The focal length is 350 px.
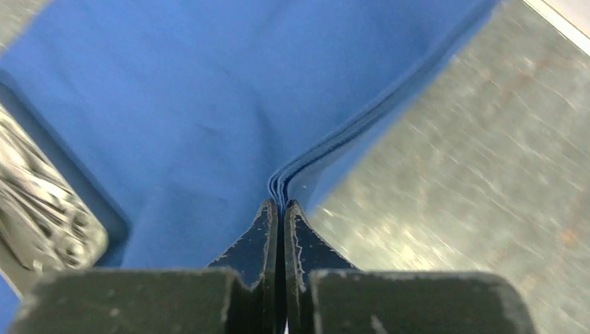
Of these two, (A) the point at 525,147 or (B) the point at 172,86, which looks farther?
(B) the point at 172,86

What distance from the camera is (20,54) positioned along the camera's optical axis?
1.041 feet

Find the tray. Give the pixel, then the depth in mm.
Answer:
(20, 205), 296 mm

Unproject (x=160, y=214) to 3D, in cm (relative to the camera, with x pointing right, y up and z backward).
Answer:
(-11.0, -3.9, -28.0)

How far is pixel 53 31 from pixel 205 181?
0.210 meters

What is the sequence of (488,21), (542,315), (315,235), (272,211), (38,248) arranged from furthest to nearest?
(38,248)
(488,21)
(542,315)
(272,211)
(315,235)

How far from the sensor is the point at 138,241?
27.9cm

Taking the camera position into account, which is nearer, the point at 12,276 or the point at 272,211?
the point at 272,211

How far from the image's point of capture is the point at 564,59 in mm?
251

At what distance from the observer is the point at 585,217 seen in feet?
0.783

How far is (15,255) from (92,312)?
1.113 feet

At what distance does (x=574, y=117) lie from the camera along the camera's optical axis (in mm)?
246

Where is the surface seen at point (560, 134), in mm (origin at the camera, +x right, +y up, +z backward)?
(187, 23, -246)

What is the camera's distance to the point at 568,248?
238mm

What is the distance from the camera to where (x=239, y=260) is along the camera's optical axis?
0.083m

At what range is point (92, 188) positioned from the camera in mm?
290

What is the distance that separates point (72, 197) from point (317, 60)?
235mm

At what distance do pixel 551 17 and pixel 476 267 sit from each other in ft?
0.624
